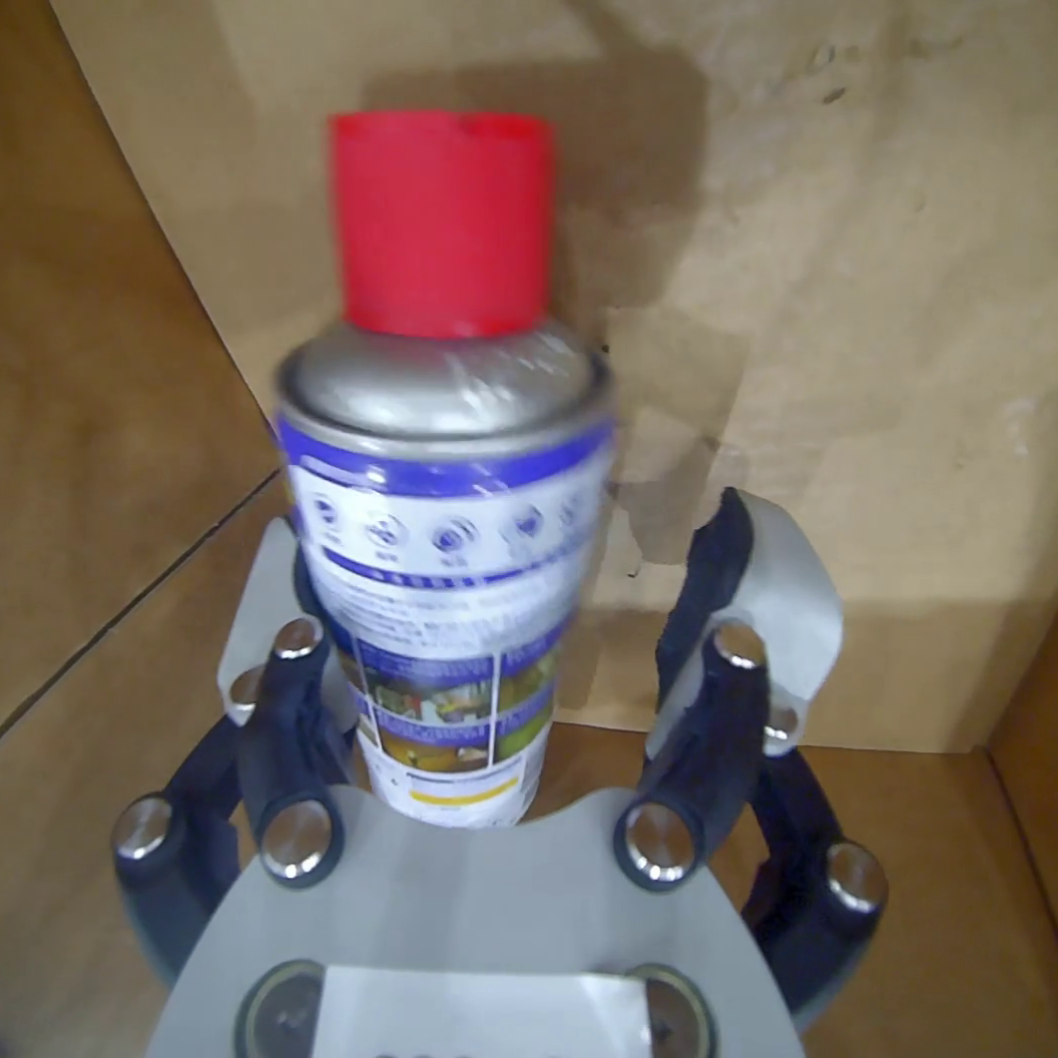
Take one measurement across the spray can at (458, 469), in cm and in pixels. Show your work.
Physical span ~ 5.1 cm
Edge pixels: (289, 469), (607, 469)
Span in pixels = 607 - 289 = 318 px
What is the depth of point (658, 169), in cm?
8.7
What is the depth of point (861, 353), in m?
0.096
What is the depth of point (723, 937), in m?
0.050
